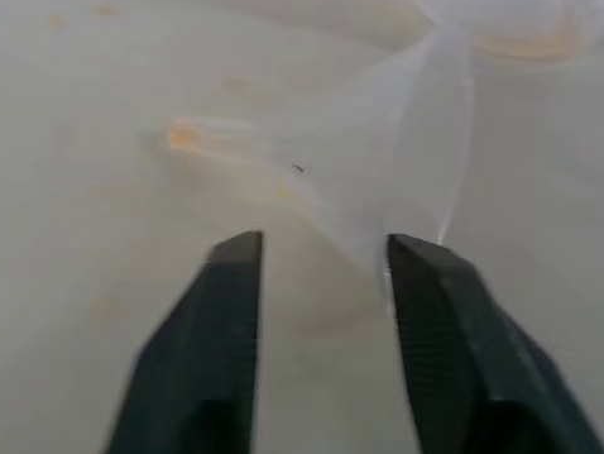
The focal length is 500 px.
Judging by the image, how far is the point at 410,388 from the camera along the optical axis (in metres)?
0.082

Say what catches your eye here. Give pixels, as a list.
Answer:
- clear funnel [382,128]

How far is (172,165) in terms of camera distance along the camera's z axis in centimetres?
14.7

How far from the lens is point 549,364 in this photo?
6.6cm

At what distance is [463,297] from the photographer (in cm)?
7.1

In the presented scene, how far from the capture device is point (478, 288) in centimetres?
7.3

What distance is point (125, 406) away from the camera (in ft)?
0.210
